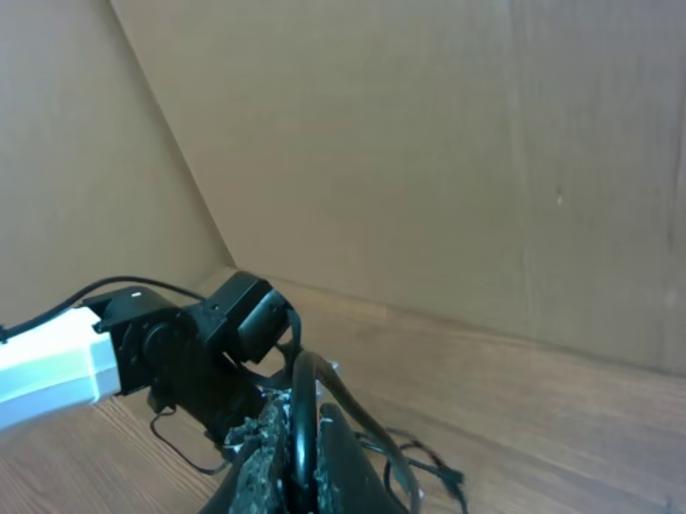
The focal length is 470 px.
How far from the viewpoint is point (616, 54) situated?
0.390 metres

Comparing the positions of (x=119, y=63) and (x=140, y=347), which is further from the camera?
(x=119, y=63)

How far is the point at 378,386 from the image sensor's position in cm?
66.6

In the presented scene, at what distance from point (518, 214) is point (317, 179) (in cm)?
30.6

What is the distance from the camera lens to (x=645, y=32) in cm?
36.9

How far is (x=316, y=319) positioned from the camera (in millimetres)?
838

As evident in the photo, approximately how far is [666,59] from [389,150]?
0.975ft

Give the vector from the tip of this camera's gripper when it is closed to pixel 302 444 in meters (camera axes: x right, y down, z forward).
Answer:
(0.000, -0.005, -0.022)

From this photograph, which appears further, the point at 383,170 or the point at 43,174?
the point at 43,174

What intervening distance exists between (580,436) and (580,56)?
38.8 centimetres

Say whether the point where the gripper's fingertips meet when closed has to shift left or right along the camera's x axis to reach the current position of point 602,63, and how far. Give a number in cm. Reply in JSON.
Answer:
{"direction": "right", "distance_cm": 22.3}

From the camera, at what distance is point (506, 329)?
0.663 metres

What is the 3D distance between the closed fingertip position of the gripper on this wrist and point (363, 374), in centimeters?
61.4

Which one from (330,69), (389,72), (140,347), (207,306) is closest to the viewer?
(140,347)

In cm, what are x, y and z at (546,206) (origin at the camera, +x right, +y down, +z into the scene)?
(21.9, -5.5, 51.3)

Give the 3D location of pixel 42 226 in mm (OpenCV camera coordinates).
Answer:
(-563, -58, 829)

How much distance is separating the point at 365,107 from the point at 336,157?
0.104 meters

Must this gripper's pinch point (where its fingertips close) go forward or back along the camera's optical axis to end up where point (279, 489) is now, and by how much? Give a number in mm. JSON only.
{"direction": "back", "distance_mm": 34}

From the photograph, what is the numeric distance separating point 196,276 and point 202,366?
76.5 cm

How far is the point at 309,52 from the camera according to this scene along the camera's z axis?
580mm

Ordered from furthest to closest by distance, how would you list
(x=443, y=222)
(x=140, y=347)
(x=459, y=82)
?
(x=443, y=222) > (x=459, y=82) > (x=140, y=347)

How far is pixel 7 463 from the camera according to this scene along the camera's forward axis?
78.4cm

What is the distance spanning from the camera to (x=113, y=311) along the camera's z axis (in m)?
0.330

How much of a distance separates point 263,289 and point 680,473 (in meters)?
0.435

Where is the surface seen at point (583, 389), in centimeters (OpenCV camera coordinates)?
(28.3, 15.6, 56.4)

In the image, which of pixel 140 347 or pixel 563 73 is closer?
pixel 140 347

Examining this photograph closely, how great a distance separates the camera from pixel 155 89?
2.810ft
